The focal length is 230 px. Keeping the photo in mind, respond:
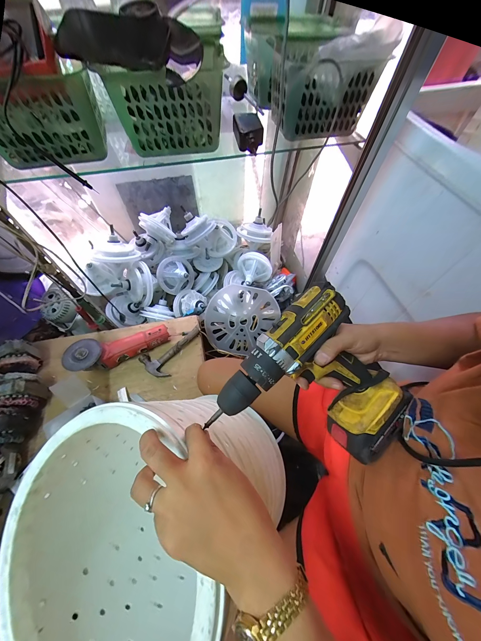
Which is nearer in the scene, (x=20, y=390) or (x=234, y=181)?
(x=20, y=390)

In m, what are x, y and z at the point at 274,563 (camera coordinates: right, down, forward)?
(0.026, 0.187, 0.178)

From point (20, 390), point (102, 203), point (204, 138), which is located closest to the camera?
point (204, 138)

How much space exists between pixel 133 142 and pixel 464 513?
65.2cm

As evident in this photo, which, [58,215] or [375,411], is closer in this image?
[375,411]

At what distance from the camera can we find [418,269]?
1.686 feet

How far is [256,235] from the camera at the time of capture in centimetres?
95.0

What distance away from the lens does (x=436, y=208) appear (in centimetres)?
45.5

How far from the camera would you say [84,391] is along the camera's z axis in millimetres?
613

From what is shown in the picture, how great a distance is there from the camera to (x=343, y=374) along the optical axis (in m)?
0.296

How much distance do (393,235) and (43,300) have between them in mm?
1056

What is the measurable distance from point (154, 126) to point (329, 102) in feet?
1.048

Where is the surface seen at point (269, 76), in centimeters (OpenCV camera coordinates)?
(6.0, -50.0, 47.3)

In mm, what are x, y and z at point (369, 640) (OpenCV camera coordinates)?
(175, 436, 314)

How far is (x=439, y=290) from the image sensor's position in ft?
1.549

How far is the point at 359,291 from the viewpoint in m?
0.734

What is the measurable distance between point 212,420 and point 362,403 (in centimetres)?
19.6

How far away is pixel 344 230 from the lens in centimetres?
73.3

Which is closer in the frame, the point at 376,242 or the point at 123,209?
the point at 376,242

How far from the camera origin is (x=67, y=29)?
1.449 feet

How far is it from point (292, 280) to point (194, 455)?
85.7 centimetres

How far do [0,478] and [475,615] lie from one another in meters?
0.819

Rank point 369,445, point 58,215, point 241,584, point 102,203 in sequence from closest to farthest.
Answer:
point 241,584, point 369,445, point 58,215, point 102,203
